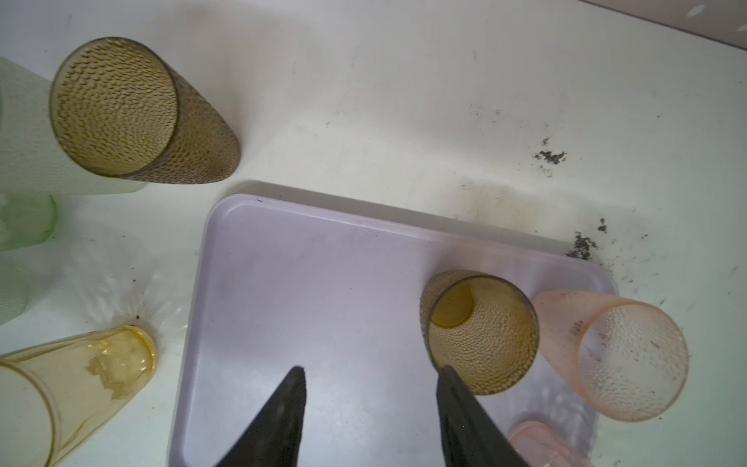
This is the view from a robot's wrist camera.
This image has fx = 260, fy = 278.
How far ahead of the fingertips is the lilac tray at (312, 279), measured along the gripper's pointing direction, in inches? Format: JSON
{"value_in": 5.5}

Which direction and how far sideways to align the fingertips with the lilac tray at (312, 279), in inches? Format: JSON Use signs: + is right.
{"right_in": -2.1}

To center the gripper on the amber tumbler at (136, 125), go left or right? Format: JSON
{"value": "left"}

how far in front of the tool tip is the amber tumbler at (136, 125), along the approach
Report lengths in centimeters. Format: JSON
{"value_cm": 15.3}

